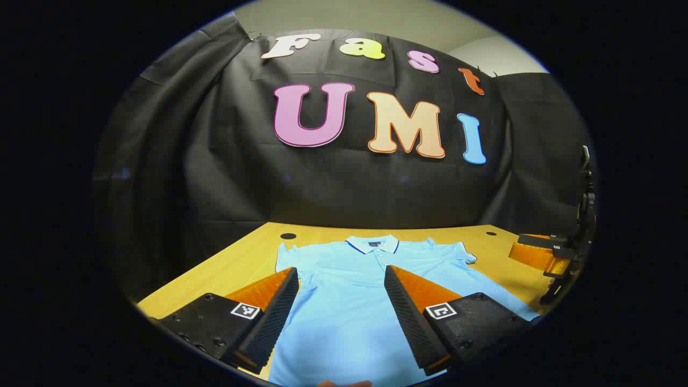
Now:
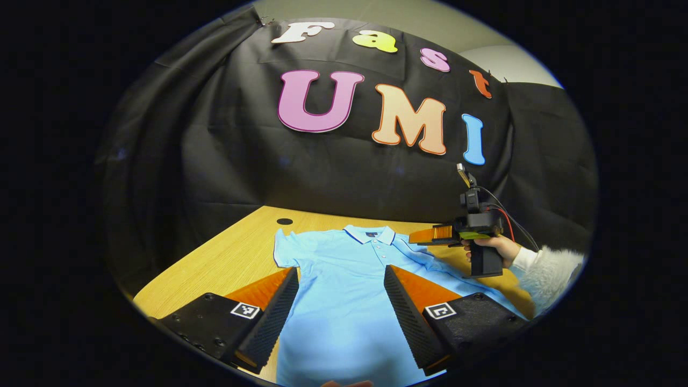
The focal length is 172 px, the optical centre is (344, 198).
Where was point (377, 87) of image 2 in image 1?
[369, 95]
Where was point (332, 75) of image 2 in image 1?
[323, 87]
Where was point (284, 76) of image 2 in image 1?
[276, 92]
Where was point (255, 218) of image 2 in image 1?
[259, 234]
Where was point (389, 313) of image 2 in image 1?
[390, 321]
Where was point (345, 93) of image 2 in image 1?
[337, 105]
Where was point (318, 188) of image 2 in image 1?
[320, 202]
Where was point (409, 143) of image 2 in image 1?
[407, 149]
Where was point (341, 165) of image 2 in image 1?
[340, 177]
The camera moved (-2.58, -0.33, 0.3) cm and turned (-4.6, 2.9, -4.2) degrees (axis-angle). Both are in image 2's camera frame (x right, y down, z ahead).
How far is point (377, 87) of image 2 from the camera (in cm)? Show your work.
Match in image 1: (369, 95)
Lens distortion: too large to triangulate
Estimated depth ≈ 54.1 cm
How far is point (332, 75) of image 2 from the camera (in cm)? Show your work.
Match in image 1: (323, 87)
Lens distortion: too large to triangulate
Estimated depth ≈ 51.7 cm
